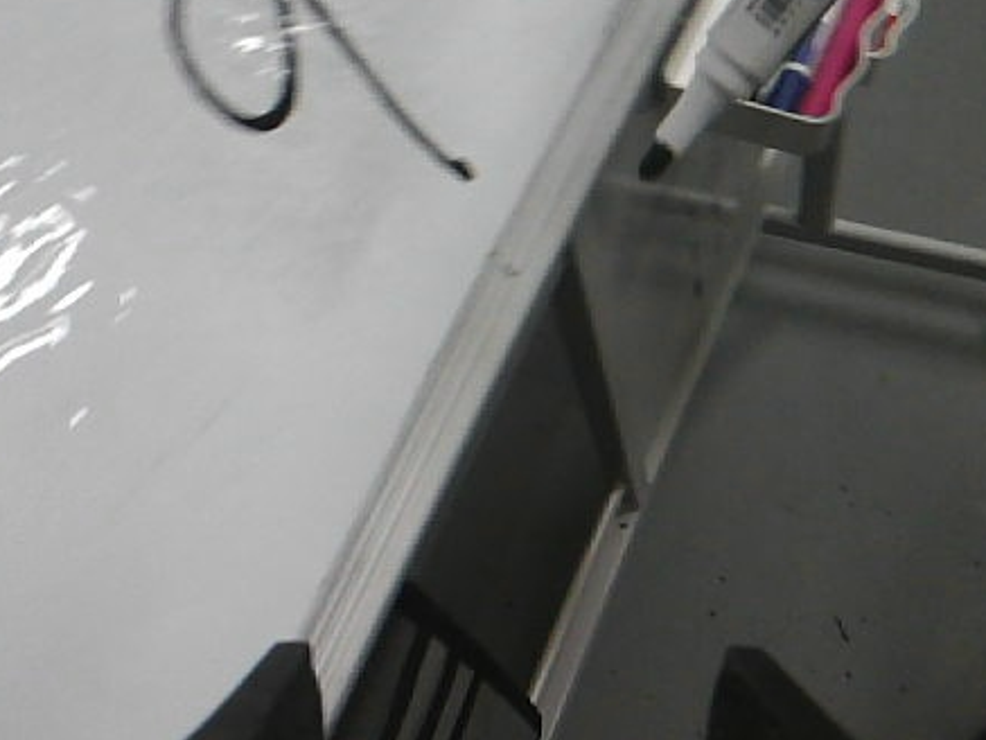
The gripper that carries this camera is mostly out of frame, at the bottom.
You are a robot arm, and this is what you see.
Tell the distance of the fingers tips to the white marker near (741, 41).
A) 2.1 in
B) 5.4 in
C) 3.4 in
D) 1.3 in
B) 5.4 in
